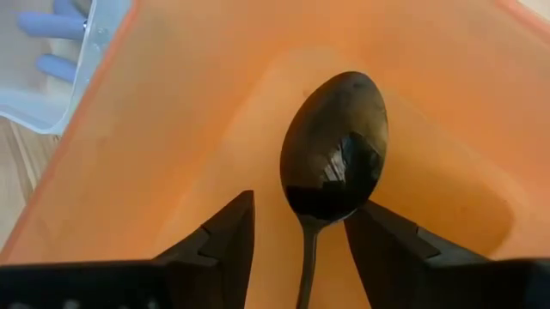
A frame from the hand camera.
Could you tell me the side and height adjustment to line the gripper up with the black spoon near (x=334, y=147)? Use a full sentence.
For a straight-on approach to the black spoon near (x=334, y=147), shift the end effector 6 millimetres right and 28 millimetres up.
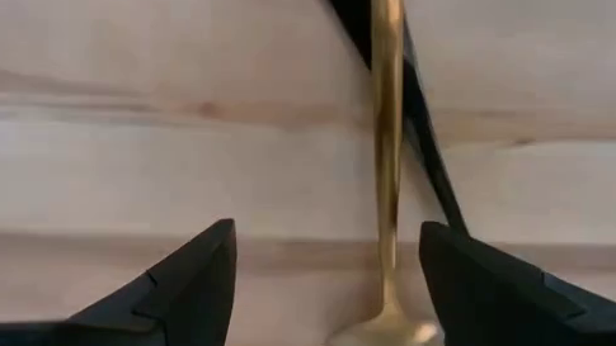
Could you tell me the side and height adjustment to line the gripper up with the gold spoon near (x=386, y=166)? Use a full sentence.
For a straight-on approach to the gold spoon near (x=386, y=166), shift the end effector 14 millimetres right and 15 millimetres up.
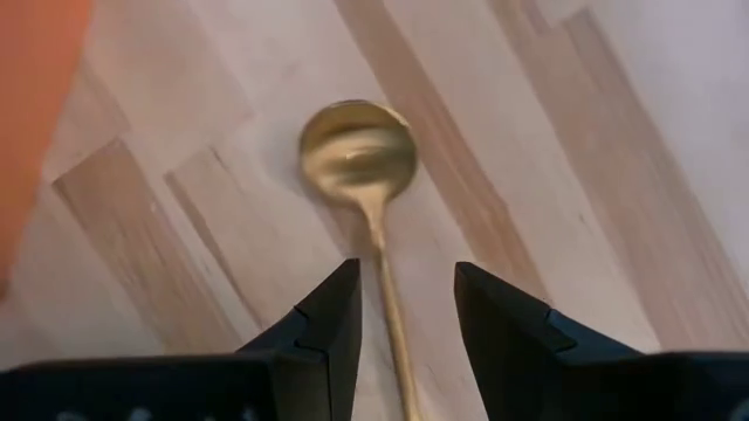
Could you tell me the side and height adjustment to line the gripper up with the gold spoon near (x=364, y=164)? Use a full sentence.
For a straight-on approach to the gold spoon near (x=364, y=164), shift the end effector 17 millimetres left and 24 millimetres up.
